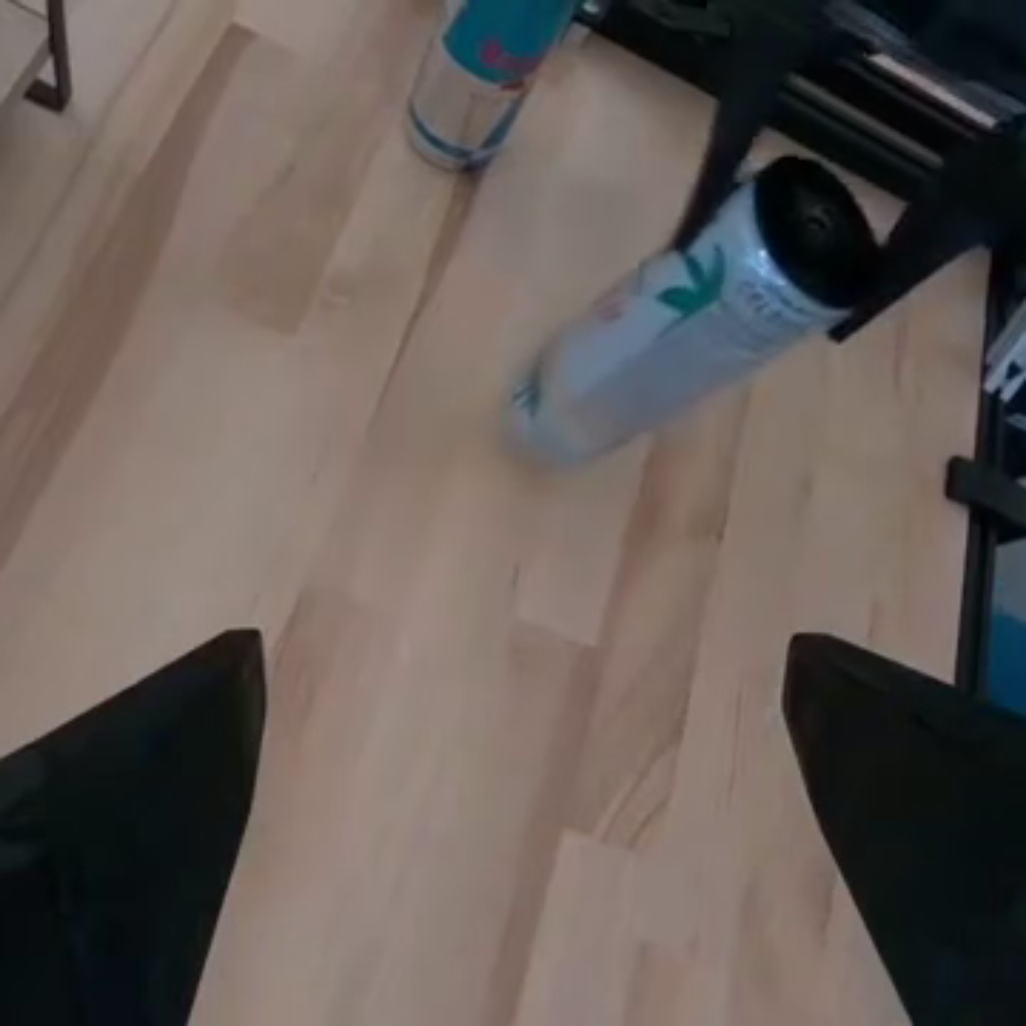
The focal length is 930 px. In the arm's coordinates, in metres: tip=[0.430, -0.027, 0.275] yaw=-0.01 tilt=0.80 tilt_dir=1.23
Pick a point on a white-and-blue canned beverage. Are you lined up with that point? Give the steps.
White-and-blue canned beverage: pixel (745, 294)
Going straight down, the gripper lands at: (255, 838)
Error right in the picture ≈ 0.119 m
Error up in the picture ≈ 0.157 m
Picture right, in the arm's axes = (cos(yaw), sin(yaw)) = (cos(-0.01), sin(-0.01)) = (1.000, -0.010)
Picture up, in the arm's axes = (-sin(yaw), cos(yaw)) = (0.010, 1.000)
Move = error right * picture right + error up * picture up = 0.119 * (1.000, -0.010) + 0.157 * (0.010, 1.000) = (0.121, 0.156) m
Target = tip + move = (0.430, -0.027) + (0.121, 0.156) = (0.551, 0.129) m
Length of the move = sqrt(0.121^2 + 0.156^2) = 0.197 m
Lined up (within 0.02 m)? 0.197 >= 0.02, so no
